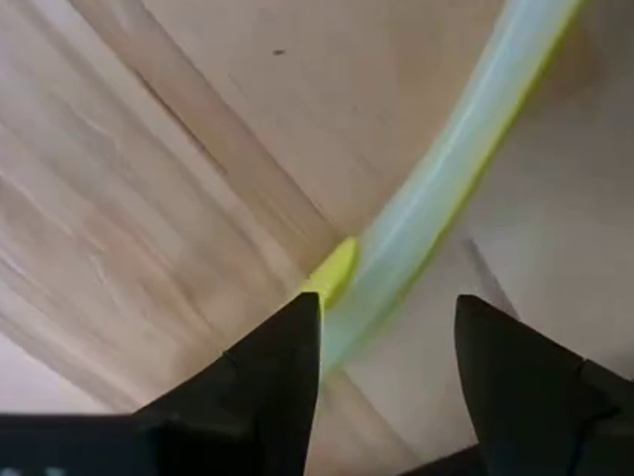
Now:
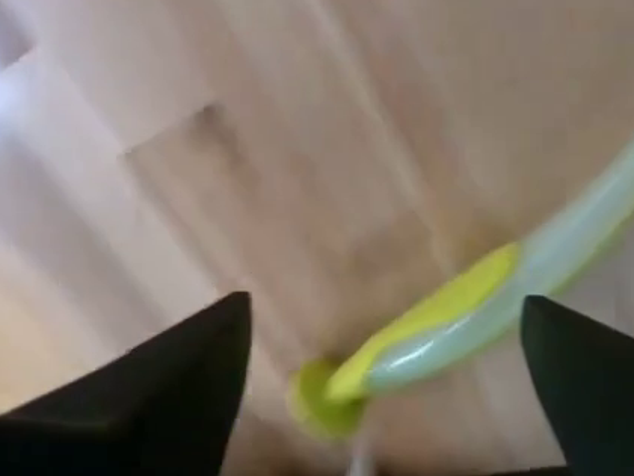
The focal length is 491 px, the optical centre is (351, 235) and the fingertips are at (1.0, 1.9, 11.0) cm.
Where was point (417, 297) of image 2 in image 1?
[265, 308]
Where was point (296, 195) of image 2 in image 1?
[87, 220]
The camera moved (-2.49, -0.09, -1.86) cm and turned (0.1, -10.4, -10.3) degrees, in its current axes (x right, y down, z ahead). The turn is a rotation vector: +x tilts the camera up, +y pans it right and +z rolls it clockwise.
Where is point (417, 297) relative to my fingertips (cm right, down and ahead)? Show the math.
Match in image 1: (265, 308)
Lens distortion: small
With the camera's turn undone = (265, 308) rotated by (-0.1, 10.4, 10.3) degrees = (343, 299)
Parallax in x = 343 - 417 = -74 px
Pixels from centre = 343 - 351 = -8 px
Depth = (focal length · move right - pixels from centre · move ahead) / parallax = (491 · (-2.49) - (-8) · (-1.86)) / (-74) = (-1222.59 - 14.88) / (-74) = -1237.47 / (-74) = 16.7 cm
Right of the camera = (x - centre x) · depth / focal length = (417 - 351) · 16.7 / 491 = 2.2 cm
Down from the camera = (y - centre y) · depth / focal length = (297 - 235) · 16.7 / 491 = 2.1 cm
Offset = (right, down, depth) - fingertips = (2.2, 2.1, 16.7) - (1.0, 1.9, 11.0) = (1.2, 0.2, 5.7) cm
Between the fingers? no
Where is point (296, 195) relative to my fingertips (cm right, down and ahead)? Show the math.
Match in image 1: (87, 220)
Lens distortion: small
With the camera's turn undone = (87, 220) rotated by (-0.1, 10.4, 10.3) degrees = (198, 186)
Parallax in x = 198 - 296 = -98 px
Pixels from centre = 198 - 351 = -153 px
Depth = (focal length · move right - pixels from centre · move ahead) / parallax = (491 · (-2.49) - (-153) · (-1.86)) / (-98) = (-1222.59 - 284.58) / (-98) = -1507.17 / (-98) = 15.4 cm
Right of the camera = (x - centre x) · depth / focal length = (296 - 351) · 15.4 / 491 = -1.7 cm
Down from the camera = (y - centre y) · depth / focal length = (195 - 235) · 15.4 / 491 = -1.3 cm
Offset = (right, down, depth) - fingertips = (-1.7, -1.3, 15.4) - (1.0, 1.9, 11.0) = (-2.7, -3.2, 4.4) cm
Between the fingers? no
